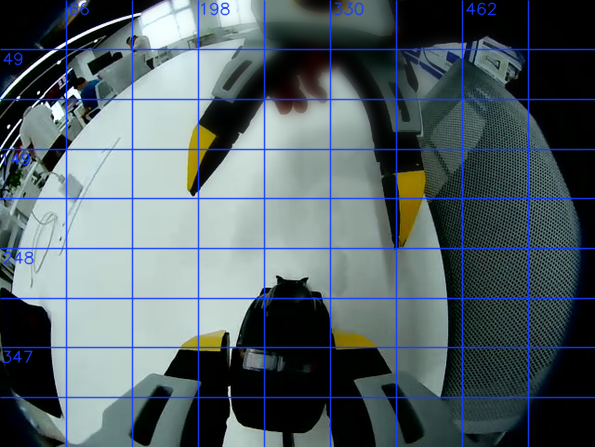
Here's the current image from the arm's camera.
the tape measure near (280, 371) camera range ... 6.5 cm.
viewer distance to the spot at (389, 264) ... 16.7 cm.
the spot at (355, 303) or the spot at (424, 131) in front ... The spot at (355, 303).
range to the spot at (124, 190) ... 22.3 cm.
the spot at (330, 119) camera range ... 26.7 cm.
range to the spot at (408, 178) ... 9.8 cm.
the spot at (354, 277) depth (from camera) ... 16.4 cm.
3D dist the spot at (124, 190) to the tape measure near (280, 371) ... 32.2 cm.
